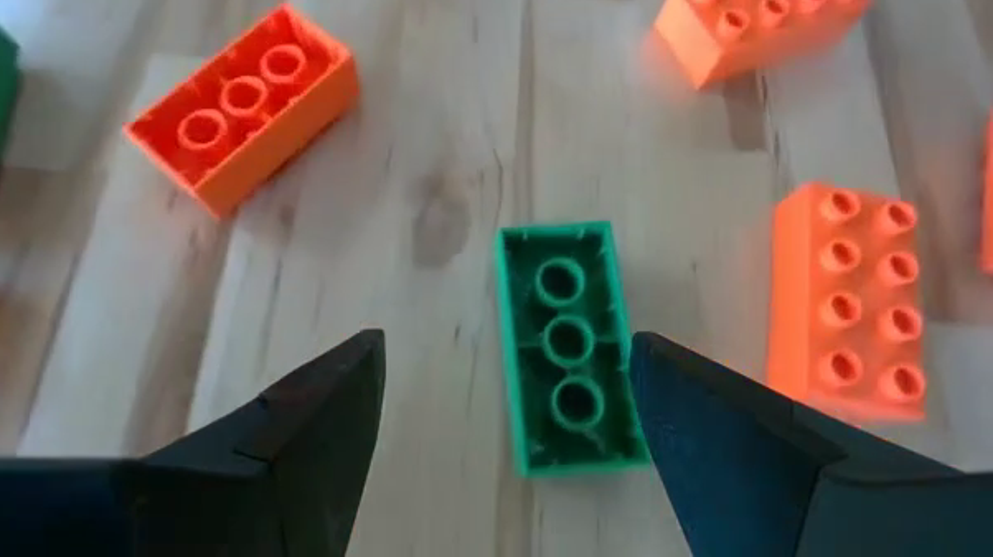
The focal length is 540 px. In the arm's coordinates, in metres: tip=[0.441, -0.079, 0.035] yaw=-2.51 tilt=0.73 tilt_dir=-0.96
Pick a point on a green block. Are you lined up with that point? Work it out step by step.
Green block: pixel (566, 348)
Spot straight below the gripper: (504, 386)
Offset right in the image ≈ 0.016 m
Offset up in the image ≈ 0.010 m
Image right, in the arm's axes = (cos(yaw), sin(yaw)) = (cos(-2.51), sin(-2.51)) = (-0.807, -0.590)
Image up, in the arm's axes = (-sin(yaw), cos(yaw)) = (0.590, -0.807)
Move = offset right · image right + offset up · image up = 0.016 · (-0.807, -0.590) + 0.010 · (0.590, -0.807) = (-0.007, -0.018) m
Goal = tip + move = (0.441, -0.079) + (-0.007, -0.018) = (0.434, -0.097) m
Distance to move = √((-0.007)² + (-0.018)²) = 0.019 m
Lined up (within 0.02 m)? 0.019 < 0.02, so yes
